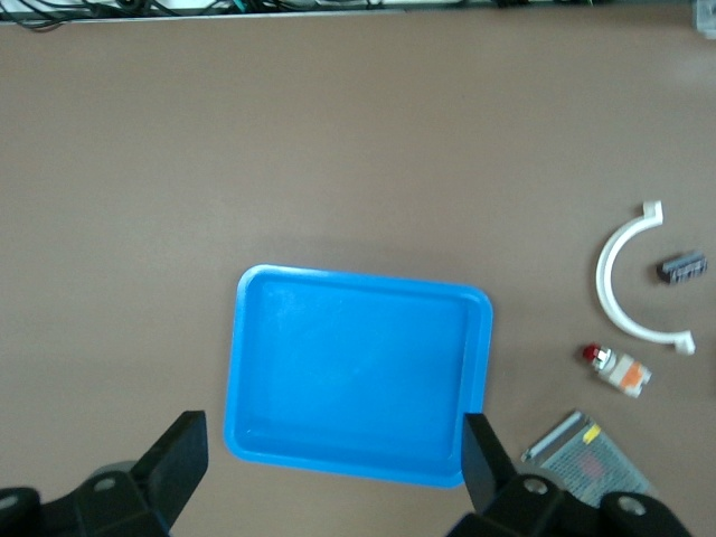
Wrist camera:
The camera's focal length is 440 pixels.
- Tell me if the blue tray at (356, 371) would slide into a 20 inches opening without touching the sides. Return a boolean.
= true
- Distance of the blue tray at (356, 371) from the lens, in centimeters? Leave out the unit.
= 59.1
